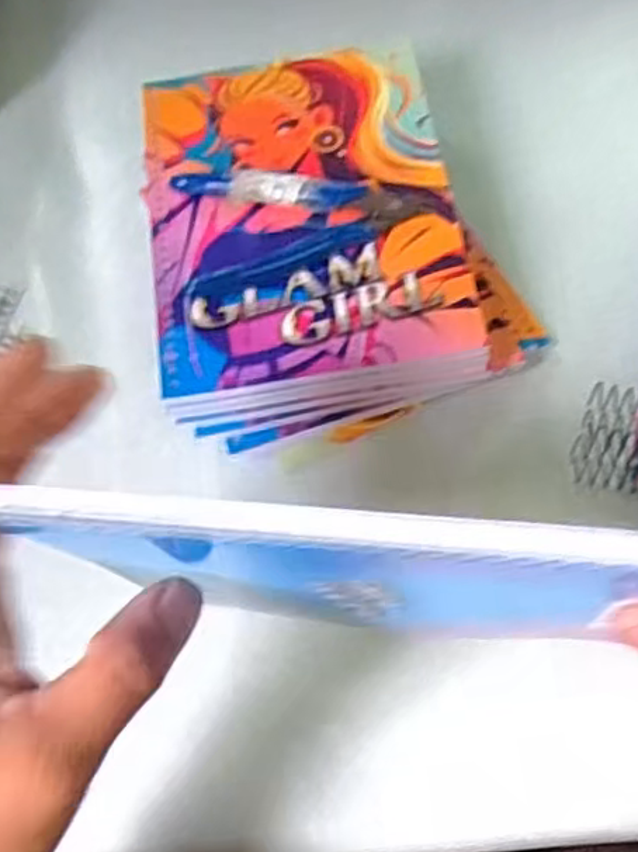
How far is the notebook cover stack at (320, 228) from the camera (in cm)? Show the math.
Edges: (157, 337), (549, 337)
True size ≈ 19.7 cm
Size in the image = 549 − 157 = 392 px
Focal length ≈ 850 px
Distance = focal length × true size ÷ size in the image = 850 × 19.7 ÷ 392 = 42.7 cm
